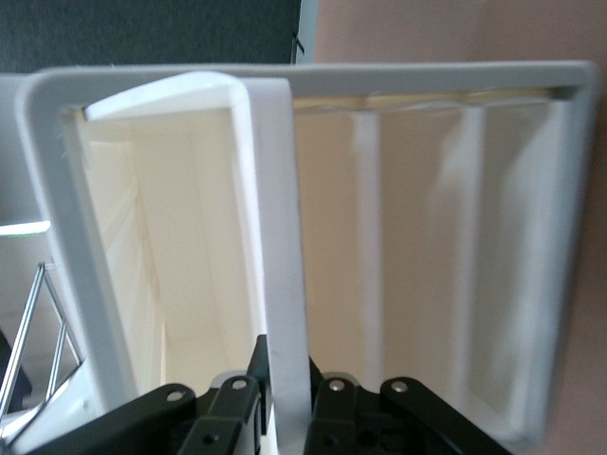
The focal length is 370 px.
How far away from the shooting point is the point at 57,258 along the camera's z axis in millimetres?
139

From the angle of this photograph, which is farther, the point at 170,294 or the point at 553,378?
the point at 170,294

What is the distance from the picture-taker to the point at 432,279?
9.59 inches

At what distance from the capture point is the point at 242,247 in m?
0.33

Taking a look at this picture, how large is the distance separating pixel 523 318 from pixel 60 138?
0.29m

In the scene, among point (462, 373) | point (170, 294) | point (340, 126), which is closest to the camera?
point (340, 126)

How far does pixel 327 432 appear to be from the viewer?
0.09m

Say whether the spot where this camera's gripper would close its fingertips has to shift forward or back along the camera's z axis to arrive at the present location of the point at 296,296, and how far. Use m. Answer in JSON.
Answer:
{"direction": "back", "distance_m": 0.061}

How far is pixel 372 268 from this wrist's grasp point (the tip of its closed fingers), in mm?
69

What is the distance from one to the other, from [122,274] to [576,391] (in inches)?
12.10

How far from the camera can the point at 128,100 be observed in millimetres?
126

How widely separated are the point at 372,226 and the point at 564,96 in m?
0.15

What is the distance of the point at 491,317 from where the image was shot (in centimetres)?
28.6

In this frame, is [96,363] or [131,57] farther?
[131,57]

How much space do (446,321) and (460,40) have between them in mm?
242

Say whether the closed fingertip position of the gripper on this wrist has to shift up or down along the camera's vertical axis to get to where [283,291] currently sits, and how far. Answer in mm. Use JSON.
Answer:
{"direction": "up", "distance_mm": 46}

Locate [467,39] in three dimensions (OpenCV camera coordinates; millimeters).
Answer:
(136, -164, 310)

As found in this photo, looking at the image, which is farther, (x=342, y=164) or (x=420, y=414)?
(x=342, y=164)

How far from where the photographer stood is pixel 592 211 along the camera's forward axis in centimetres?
23.4

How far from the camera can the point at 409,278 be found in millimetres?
260

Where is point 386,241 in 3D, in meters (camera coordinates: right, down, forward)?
(0.054, 0.007, 0.250)

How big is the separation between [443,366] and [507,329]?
0.07 m

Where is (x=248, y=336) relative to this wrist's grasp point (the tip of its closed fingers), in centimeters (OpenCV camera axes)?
(-4.3, 3.5, 17.9)

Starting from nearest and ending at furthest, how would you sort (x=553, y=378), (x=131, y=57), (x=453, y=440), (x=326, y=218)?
(x=453, y=440), (x=326, y=218), (x=553, y=378), (x=131, y=57)

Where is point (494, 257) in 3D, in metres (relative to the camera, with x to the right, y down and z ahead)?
(0.142, 0.019, 0.275)

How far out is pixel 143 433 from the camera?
96 mm
